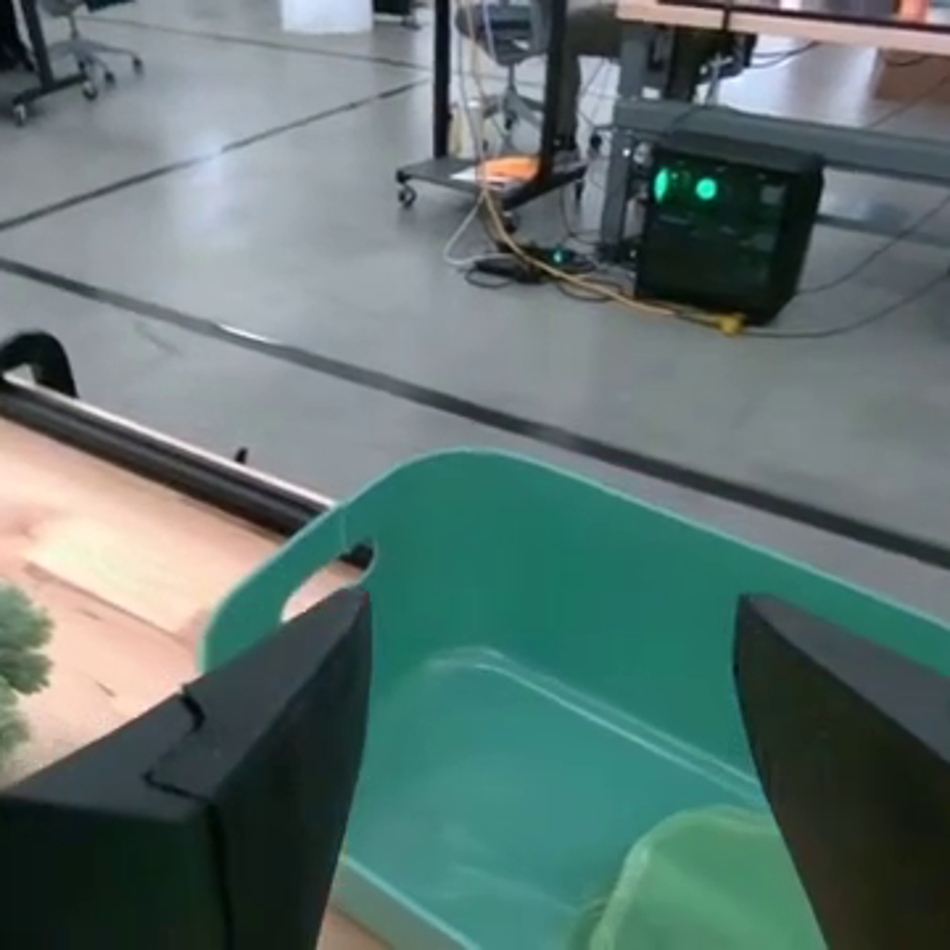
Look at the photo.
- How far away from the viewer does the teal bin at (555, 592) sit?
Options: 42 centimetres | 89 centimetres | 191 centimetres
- 42 centimetres
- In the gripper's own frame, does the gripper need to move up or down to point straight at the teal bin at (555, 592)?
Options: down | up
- down
